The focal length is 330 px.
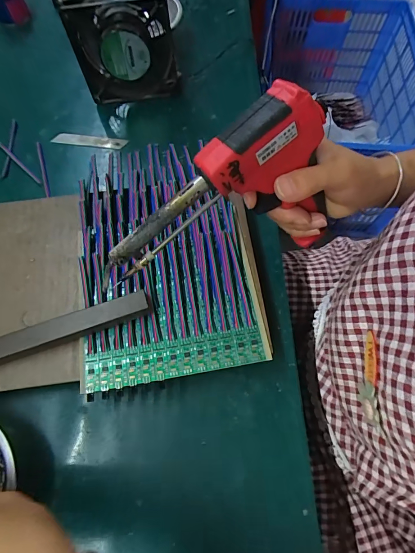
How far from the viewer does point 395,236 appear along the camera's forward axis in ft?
0.78

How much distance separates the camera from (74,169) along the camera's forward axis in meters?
0.42

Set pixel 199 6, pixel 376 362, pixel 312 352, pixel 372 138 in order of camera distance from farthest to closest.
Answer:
pixel 372 138 > pixel 199 6 > pixel 312 352 > pixel 376 362

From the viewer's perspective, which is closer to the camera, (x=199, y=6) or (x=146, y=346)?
(x=146, y=346)

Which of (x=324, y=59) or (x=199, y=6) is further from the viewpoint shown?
(x=324, y=59)

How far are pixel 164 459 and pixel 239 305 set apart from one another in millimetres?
149

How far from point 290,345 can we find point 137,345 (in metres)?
0.14

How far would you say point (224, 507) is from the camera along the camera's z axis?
27.3 cm

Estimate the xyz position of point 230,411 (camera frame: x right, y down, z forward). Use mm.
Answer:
(21, 122, 300)

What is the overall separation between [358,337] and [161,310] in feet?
0.56

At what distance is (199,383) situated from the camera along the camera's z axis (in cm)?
31.4

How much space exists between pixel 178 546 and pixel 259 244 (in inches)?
10.88

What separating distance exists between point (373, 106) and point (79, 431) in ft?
4.68

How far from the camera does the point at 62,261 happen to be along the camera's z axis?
0.34 meters

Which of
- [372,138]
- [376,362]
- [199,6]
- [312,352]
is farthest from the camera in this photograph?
[372,138]

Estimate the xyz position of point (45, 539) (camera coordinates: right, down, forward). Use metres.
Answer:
(-0.084, 0.137, 0.173)

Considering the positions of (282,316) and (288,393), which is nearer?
(288,393)

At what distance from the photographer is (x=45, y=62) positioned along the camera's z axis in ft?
1.65

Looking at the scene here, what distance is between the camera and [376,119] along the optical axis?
121.3 centimetres

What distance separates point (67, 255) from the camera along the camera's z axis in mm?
336

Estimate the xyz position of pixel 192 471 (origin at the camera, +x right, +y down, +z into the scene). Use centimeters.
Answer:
(-1.3, 16.8, 28.5)

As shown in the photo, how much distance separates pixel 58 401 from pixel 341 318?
0.27 meters

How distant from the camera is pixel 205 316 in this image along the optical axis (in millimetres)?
306
